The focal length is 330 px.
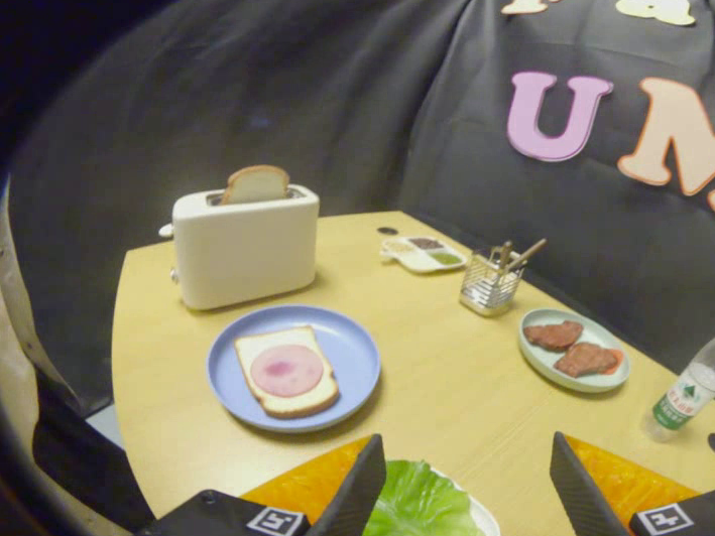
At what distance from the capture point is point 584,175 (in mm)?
609

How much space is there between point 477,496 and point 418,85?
1238 millimetres

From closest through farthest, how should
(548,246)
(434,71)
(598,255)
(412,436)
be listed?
(412,436) < (598,255) < (548,246) < (434,71)

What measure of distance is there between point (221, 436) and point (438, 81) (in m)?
1.206

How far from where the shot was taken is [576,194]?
0.637m

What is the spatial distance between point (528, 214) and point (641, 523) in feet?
2.814

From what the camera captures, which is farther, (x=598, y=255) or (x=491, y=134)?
(x=491, y=134)

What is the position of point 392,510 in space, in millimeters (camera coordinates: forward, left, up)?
(217, -8, -239)

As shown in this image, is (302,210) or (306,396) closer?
(306,396)

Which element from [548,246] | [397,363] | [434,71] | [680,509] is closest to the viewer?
[680,509]

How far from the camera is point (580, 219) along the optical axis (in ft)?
2.088

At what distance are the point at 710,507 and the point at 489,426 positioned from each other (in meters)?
0.340

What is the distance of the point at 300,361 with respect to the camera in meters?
0.386

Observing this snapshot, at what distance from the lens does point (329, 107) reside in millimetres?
913

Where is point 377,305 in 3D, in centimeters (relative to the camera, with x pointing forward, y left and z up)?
(56.5, -3.4, -7.4)

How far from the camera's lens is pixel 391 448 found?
30.0cm

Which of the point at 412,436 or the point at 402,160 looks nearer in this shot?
the point at 412,436

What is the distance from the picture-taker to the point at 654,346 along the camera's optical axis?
487mm

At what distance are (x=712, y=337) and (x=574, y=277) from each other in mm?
381

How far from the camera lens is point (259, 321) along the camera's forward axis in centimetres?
44.9

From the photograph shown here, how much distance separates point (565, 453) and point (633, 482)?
3.4 centimetres

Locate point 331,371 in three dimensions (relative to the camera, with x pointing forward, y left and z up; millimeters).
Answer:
(376, 37, -136)

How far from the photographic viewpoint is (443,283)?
657 mm
